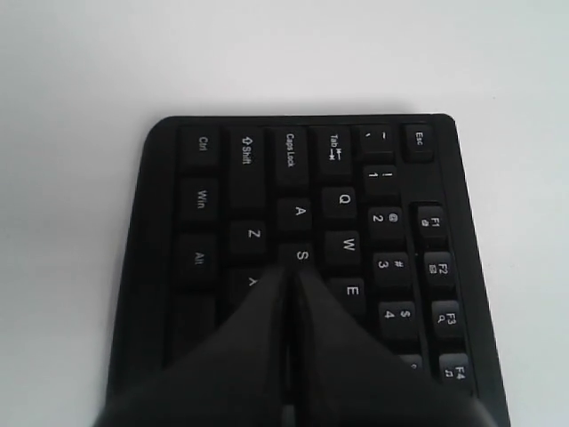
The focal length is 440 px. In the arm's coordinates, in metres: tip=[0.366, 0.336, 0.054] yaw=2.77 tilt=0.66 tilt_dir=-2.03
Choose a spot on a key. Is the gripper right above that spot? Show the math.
Key: at (245, 140)
Spot straight below the gripper: (273, 322)
Error right in the image ≈ -0.014 m
Error up in the image ≈ 0.075 m
Image right, in the arm's axes = (cos(yaw), sin(yaw)) = (cos(2.77), sin(2.77)) = (-0.932, 0.363)
Image up, in the arm's axes = (-sin(yaw), cos(yaw)) = (-0.363, -0.932)
Move = error right × image right + error up × image up = -0.014 × (-0.932, 0.363) + 0.075 × (-0.363, -0.932) = (-0.014, -0.075) m
Goal = tip + move = (0.366, 0.336) + (-0.014, -0.075) = (0.352, 0.261) m
Distance to move = √((-0.014)² + (-0.075)²) = 0.076 m
Lined up (within 0.02 m)? 0.076 ≥ 0.02, so no
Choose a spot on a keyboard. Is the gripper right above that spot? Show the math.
Keyboard: at (358, 197)
Spot straight below the gripper: (273, 322)
Error right in the image ≈ 0.034 m
Error up in the image ≈ 0.051 m
Image right, in the arm's axes = (cos(yaw), sin(yaw)) = (cos(2.77), sin(2.77)) = (-0.932, 0.363)
Image up, in the arm's axes = (-sin(yaw), cos(yaw)) = (-0.363, -0.932)
Move = error right × image right + error up × image up = 0.034 × (-0.932, 0.363) + 0.051 × (-0.363, -0.932) = (-0.050, -0.035) m
Goal = tip + move = (0.366, 0.336) + (-0.050, -0.035) = (0.316, 0.301) m
Distance to move = √((-0.050)² + (-0.035)²) = 0.061 m
Lined up (within 0.02 m)? 0.061 ≥ 0.02, so no
